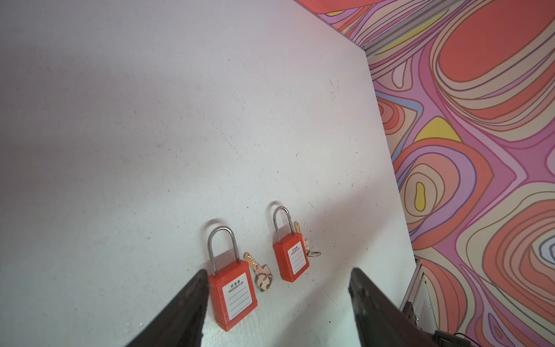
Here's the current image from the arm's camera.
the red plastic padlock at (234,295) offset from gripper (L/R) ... 4 centimeters to the left.
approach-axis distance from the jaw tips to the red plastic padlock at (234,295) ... 6 centimeters.
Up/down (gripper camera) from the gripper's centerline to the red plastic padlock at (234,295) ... Down.
